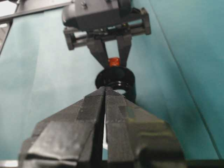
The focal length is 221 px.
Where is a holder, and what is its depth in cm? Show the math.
Pixel: (115, 80)
Opposite edges: (99, 73), (135, 87)
Span in the image = √((135 - 99)² + (87 - 73)²) = 39 px
Real span ≈ 7.2 cm
Distance from the camera = focal length × real span / span in the image = 221 × 7.2 / 39 = 40.8 cm
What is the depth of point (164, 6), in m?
0.683
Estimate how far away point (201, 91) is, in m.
0.437
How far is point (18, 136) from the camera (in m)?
0.431
